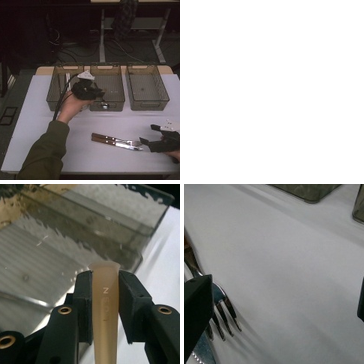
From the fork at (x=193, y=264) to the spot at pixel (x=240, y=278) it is 0.044 metres.
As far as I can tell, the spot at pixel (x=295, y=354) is 0.117 metres from the camera.
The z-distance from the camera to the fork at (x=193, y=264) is 0.160 metres.
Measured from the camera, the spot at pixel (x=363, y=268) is 0.155 metres away.
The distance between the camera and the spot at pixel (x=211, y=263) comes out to 0.167 metres.
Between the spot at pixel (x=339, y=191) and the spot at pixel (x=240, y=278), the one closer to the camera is the spot at pixel (x=240, y=278).
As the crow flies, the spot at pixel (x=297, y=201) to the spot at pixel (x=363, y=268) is 0.113 metres.
